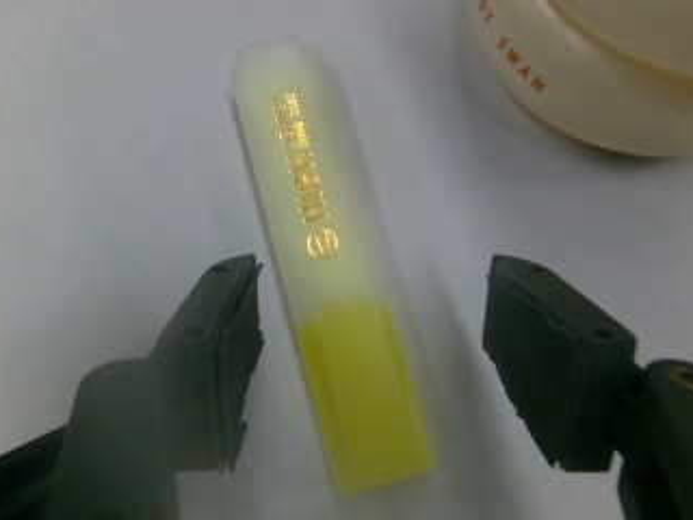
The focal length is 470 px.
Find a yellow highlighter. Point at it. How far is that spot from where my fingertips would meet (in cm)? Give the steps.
Where the fingertips would meet: at (367, 286), depth ≈ 11.2 cm
Yellow highlighter: at (289, 102), depth ≈ 12.5 cm
Ahead = object depth - fingertip depth = 12.5 - 11.2 = 1.3 cm
Right of the fingertips ≈ -2.0 cm
Down from the fingertips ≈ -4.8 cm
Straight-line distance = √(ahead² + right² + down²) = √(1.3² + (-2.0)² + (-4.8)²) = 5.4 cm
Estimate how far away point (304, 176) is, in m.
0.120
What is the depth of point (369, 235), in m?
0.131
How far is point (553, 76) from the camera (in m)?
0.116
